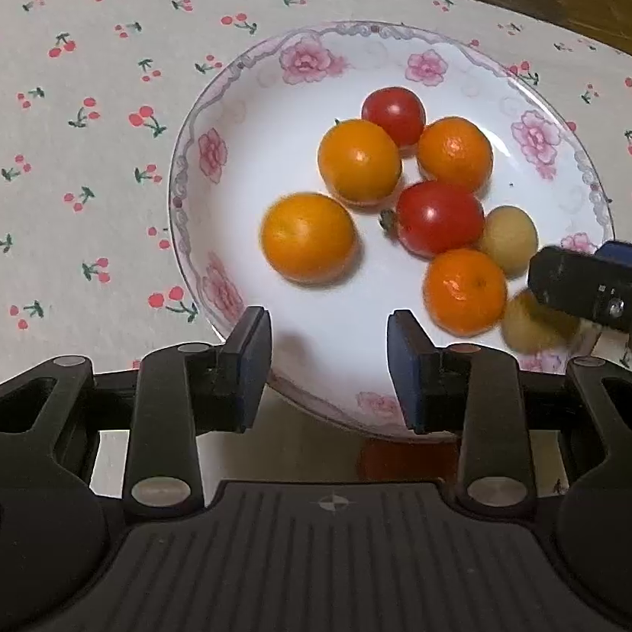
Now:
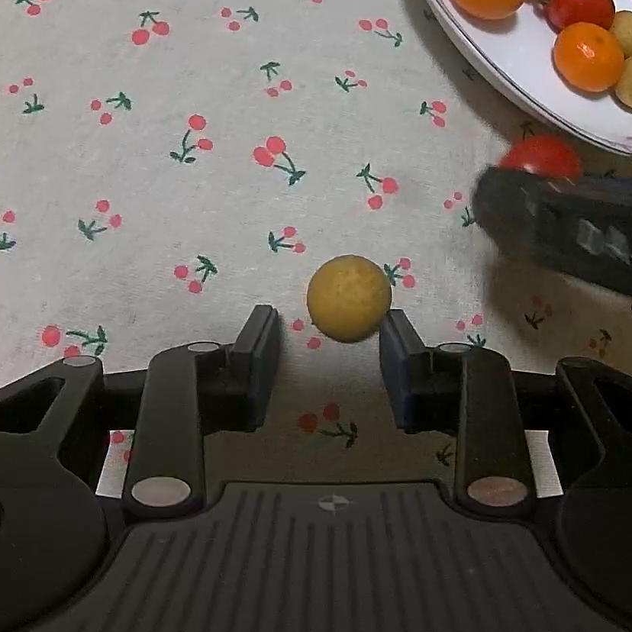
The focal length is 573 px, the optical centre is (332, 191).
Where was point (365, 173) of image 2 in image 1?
hidden
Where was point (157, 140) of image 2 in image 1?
out of view
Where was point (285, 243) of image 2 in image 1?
hidden
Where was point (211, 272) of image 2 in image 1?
hidden
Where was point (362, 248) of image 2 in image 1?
hidden
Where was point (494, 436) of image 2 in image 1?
on the gripper
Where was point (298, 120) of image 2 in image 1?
hidden
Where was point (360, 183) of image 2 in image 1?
hidden
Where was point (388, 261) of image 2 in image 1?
hidden
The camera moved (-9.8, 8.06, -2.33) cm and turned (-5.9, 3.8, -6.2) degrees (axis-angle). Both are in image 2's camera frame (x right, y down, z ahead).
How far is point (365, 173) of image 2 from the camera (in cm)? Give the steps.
Match in image 1: hidden, so can't triangulate
Depth by eye ≈ 20.5 cm
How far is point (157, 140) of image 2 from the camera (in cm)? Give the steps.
Match in image 1: out of view, so can't triangulate
Depth by eye ≈ 18.3 cm
